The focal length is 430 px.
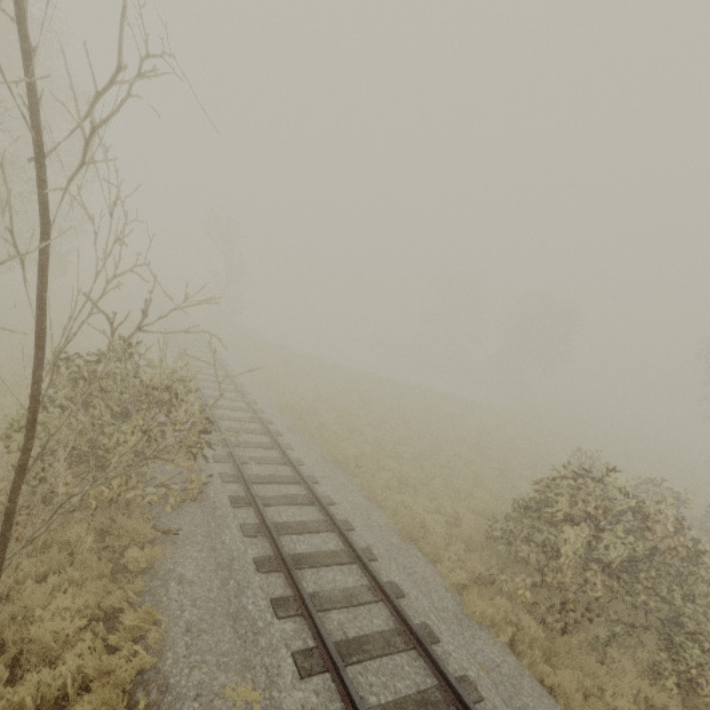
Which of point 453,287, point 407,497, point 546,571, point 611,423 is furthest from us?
point 453,287

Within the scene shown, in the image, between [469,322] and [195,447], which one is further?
[469,322]

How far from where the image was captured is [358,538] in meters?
9.17

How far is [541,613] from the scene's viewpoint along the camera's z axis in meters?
8.76

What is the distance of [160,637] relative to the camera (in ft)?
19.4

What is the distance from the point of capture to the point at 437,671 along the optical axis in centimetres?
608

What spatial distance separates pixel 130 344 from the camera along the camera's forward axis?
7703mm

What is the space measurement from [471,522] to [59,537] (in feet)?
30.9

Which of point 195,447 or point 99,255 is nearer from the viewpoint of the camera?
point 195,447

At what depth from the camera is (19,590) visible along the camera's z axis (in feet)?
21.5

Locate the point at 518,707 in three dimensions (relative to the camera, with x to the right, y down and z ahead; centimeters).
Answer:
(248, 534, 608)

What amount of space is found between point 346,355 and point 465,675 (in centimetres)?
3412

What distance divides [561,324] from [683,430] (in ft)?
98.8

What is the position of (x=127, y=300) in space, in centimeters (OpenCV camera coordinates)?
(-1568, -365, 3063)

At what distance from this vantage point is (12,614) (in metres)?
5.93

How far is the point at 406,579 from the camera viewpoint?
829 cm

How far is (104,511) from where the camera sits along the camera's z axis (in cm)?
859

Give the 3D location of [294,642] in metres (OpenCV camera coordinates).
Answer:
(-0.87, 4.20, 6.08)

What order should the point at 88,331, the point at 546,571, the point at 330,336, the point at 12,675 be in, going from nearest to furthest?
1. the point at 12,675
2. the point at 546,571
3. the point at 88,331
4. the point at 330,336

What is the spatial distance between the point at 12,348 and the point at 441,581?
1614 cm

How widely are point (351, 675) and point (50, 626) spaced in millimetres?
4028

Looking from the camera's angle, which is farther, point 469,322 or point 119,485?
point 469,322
